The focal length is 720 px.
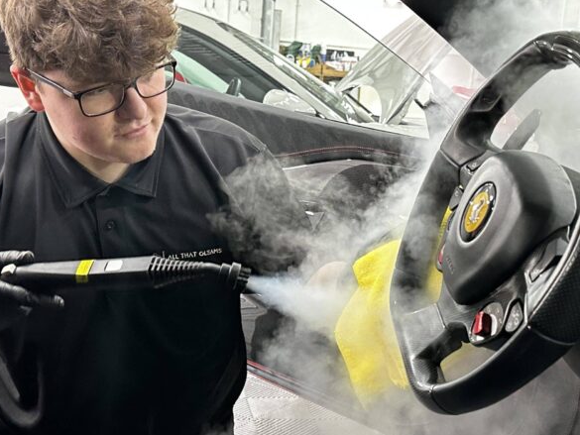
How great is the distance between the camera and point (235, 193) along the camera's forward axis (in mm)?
1329

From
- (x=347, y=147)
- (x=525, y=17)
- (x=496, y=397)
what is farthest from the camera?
(x=347, y=147)

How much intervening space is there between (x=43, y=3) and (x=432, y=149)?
3.14ft

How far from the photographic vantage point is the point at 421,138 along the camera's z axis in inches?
70.8

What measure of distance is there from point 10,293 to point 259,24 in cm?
114

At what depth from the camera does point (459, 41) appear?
126 cm

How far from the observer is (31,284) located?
3.83 ft

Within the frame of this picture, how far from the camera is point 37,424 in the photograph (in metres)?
1.33

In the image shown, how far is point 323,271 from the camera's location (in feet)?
4.68

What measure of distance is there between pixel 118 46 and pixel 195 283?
43cm

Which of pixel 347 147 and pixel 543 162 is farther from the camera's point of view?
pixel 347 147

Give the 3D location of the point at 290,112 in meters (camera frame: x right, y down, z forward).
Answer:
(0.00, -0.33, 2.27)

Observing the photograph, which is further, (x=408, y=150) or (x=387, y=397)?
(x=408, y=150)

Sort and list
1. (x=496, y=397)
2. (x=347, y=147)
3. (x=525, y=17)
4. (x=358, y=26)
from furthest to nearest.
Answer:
(x=347, y=147) → (x=358, y=26) → (x=525, y=17) → (x=496, y=397)

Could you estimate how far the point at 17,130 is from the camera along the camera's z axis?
4.00ft

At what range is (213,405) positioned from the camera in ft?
4.74

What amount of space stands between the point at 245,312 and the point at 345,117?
87 centimetres

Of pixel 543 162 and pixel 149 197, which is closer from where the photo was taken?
pixel 543 162

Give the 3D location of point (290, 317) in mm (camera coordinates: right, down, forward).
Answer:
(2, 224, 1599)

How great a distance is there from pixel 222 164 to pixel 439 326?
1.92 ft

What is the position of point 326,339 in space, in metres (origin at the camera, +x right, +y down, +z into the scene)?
(0.08, 0.26, 1.53)

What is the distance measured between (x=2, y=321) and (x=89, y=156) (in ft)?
0.98

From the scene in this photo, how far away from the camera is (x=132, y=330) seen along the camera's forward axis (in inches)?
51.7
